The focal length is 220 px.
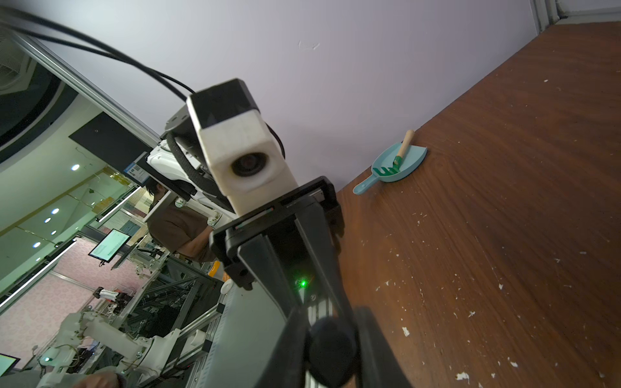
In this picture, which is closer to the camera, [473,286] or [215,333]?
[473,286]

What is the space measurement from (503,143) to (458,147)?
8.7 centimetres

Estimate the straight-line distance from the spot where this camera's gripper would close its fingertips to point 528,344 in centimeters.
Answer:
29.1

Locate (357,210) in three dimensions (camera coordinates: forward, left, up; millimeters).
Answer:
(628, -107, -42)

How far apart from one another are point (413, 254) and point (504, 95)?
413 millimetres

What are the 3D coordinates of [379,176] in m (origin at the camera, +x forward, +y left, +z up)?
(0.601, -0.165, 0.046)

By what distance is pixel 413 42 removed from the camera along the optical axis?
0.557 metres

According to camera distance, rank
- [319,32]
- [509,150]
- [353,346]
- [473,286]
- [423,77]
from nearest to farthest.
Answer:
1. [353,346]
2. [473,286]
3. [509,150]
4. [319,32]
5. [423,77]

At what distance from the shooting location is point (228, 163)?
10.0 cm

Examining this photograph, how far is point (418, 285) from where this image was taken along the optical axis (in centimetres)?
36.7

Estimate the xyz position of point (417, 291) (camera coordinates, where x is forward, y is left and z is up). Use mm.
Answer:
(362, -161, -151)

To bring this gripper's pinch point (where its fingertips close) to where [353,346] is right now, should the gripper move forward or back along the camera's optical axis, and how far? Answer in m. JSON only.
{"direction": "back", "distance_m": 0.018}

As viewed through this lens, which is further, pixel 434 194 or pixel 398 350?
pixel 434 194

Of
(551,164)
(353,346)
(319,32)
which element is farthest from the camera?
(319,32)

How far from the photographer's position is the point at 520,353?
239 millimetres

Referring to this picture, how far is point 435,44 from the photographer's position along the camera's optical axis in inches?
21.97

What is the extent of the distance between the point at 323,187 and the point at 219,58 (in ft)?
1.901

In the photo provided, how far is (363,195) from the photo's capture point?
0.648 meters

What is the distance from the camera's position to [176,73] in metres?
0.590

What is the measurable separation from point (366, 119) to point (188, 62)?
1.686ft

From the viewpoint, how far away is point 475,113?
0.525 metres

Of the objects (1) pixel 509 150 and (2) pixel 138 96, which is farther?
(2) pixel 138 96

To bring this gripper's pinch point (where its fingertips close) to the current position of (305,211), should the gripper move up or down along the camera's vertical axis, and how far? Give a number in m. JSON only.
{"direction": "up", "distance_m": 0.039}

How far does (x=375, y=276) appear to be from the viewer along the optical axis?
17.29 inches

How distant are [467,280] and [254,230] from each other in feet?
1.066

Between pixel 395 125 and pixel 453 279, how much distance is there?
46.2 cm

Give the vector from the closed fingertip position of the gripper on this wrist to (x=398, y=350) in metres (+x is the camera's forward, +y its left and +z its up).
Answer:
(0.232, -0.116, -0.169)
